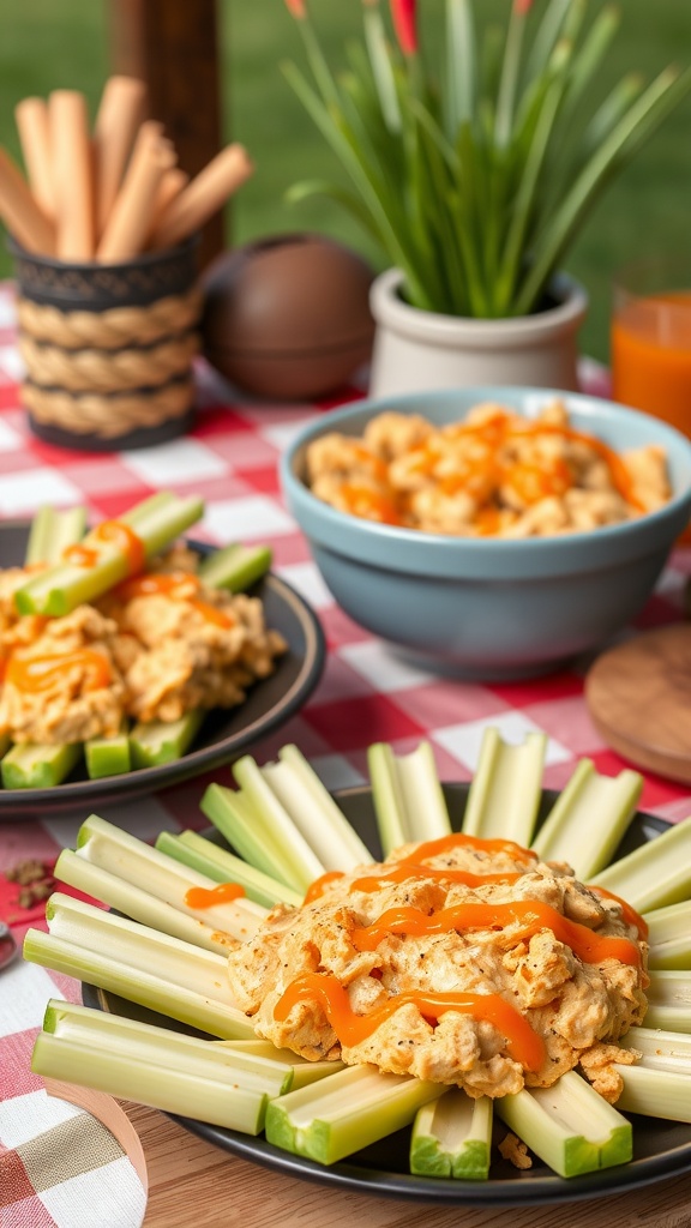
the woven basket container at (x=108, y=347) broader than 0.3 feet
(Y/N)
Y.
Ignore everything else; how wide is the brown ball at (x=288, y=315) in feet? Digits only.
0.4
How long is the white ceramic planter at (x=474, y=343) from one end to the other in feet? Digits only.
0.4
